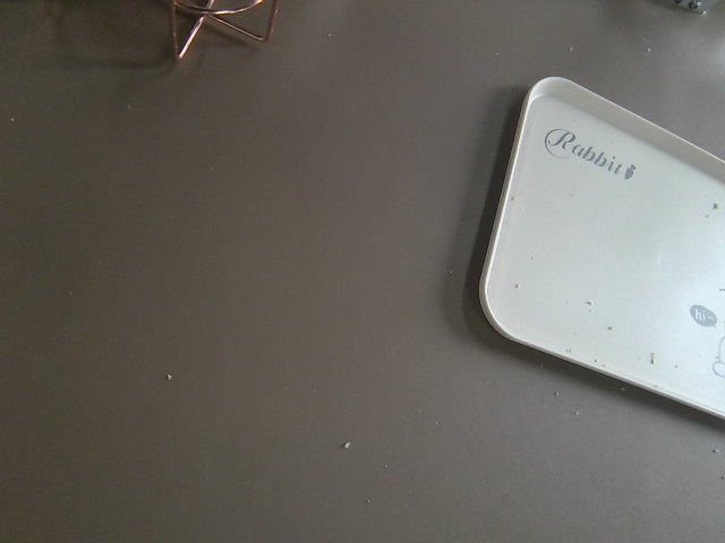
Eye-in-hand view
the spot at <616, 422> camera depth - 0.381 m
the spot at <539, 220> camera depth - 0.398 m
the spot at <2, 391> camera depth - 0.273 m
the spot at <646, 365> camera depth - 0.398 m
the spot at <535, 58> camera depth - 0.433 m
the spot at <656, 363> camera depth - 0.401 m
